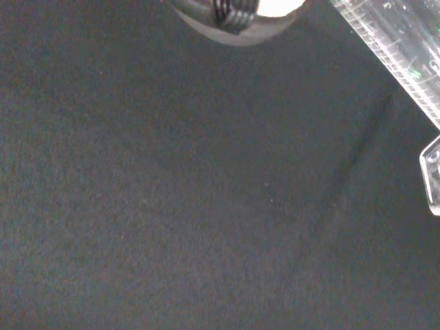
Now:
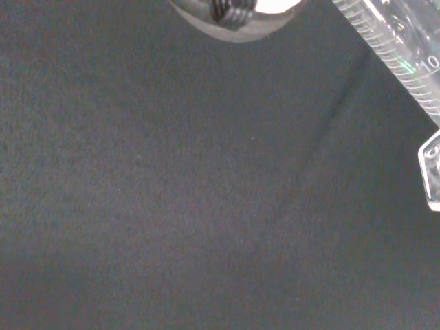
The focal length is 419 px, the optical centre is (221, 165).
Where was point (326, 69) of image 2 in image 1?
[345, 113]
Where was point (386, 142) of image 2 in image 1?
[413, 192]
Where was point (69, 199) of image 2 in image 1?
[69, 245]
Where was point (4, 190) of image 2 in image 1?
[2, 234]
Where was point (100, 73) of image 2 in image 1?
[108, 113]
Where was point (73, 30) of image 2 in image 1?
[83, 70]
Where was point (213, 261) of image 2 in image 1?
[223, 320]
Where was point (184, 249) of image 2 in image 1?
[191, 305]
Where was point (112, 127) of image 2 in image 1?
[118, 169]
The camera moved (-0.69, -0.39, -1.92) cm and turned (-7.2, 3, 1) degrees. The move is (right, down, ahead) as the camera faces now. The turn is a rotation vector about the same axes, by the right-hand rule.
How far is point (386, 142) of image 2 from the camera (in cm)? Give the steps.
Same point in image 1: (413, 192)
Lens distortion: small
Corrected for the turn = (413, 192) rotated by (7.2, -3, -1) degrees = (387, 136)
Parallax in y = 136 - 142 = -6 px, too small to triangulate
Estimated depth: about 33.7 cm
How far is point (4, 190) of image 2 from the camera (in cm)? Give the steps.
Same point in image 1: (2, 234)
Lens distortion: small
Corrected for the turn = (2, 234) rotated by (7.2, -3, -1) degrees = (-23, 186)
Parallax in x = -23 - 4 = -27 px
Pixels from centre = -23 - 221 = -244 px
Depth = (focal length * move right - pixels from centre * move ahead) / parallax = (419 * (-0.69) - (-244) * (-1.92)) / (-27) = (-289.11 - 468.48) / (-27) = -757.59 / (-27) = 28.1 cm
